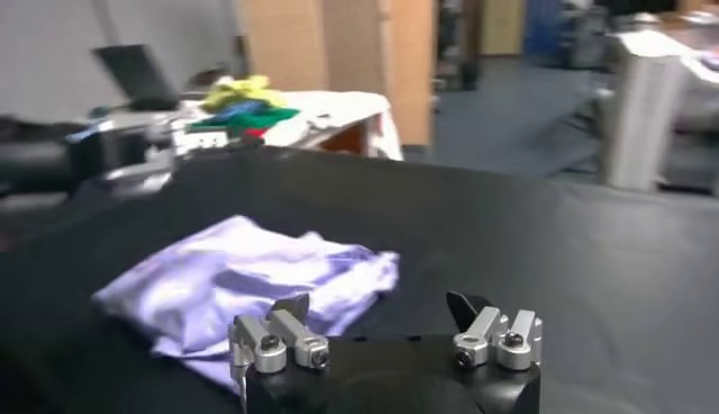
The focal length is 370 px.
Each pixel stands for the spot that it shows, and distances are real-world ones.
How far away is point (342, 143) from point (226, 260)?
117.7 centimetres

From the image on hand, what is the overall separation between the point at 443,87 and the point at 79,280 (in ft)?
16.53

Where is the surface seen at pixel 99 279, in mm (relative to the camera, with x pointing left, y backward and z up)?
(349, -487, -88)

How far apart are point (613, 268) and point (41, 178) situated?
0.52m

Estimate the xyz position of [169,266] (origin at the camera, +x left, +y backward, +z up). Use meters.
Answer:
(0.215, -0.411, -0.059)

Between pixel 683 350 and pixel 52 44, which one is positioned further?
pixel 52 44

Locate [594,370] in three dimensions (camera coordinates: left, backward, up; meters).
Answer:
(-0.188, -0.295, -0.127)

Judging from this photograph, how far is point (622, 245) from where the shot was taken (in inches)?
16.87

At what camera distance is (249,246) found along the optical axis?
0.45 m

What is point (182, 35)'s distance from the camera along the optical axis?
11.872ft

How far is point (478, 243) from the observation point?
1.526 ft

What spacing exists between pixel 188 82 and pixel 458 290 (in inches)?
158.51

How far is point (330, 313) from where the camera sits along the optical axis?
1.184 feet

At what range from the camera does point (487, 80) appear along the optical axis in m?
5.23

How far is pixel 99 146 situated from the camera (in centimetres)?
24.9

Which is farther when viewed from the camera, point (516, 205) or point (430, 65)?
point (430, 65)

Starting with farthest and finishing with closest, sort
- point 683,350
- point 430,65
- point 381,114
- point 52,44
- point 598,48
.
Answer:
1. point 598,48
2. point 52,44
3. point 430,65
4. point 381,114
5. point 683,350

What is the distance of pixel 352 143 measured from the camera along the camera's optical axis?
149.3 cm

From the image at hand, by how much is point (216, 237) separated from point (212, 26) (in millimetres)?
4190

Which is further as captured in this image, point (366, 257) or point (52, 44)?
point (52, 44)

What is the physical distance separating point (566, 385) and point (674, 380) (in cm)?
8.0

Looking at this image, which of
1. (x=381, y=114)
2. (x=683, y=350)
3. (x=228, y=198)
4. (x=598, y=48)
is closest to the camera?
(x=683, y=350)

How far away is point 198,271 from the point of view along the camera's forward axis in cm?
39.4
